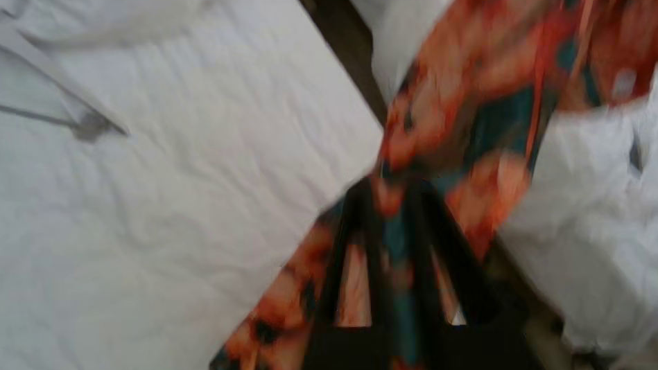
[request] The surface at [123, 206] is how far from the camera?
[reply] 71.5cm.
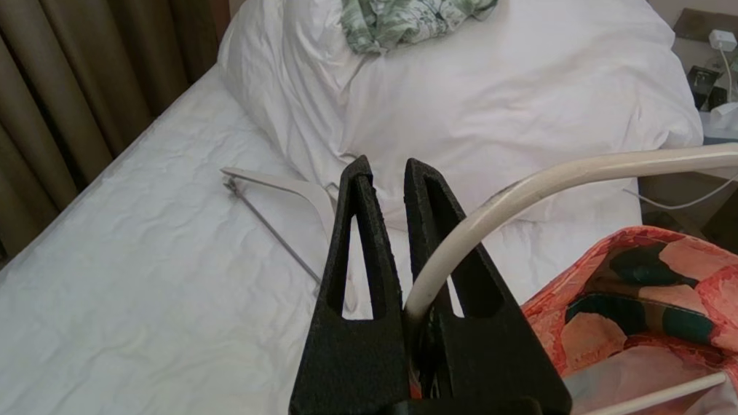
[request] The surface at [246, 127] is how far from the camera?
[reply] 117.8cm.
